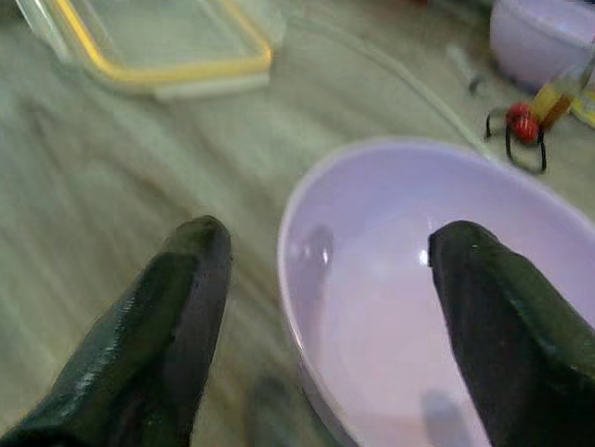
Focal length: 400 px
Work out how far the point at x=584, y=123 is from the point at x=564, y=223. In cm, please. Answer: 26.3
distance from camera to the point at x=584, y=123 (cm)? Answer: 35.4
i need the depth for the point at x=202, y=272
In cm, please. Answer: 7.4
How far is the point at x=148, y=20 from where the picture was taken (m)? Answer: 0.284
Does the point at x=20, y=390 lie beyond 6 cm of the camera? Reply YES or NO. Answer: YES
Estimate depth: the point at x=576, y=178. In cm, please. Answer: 29.3
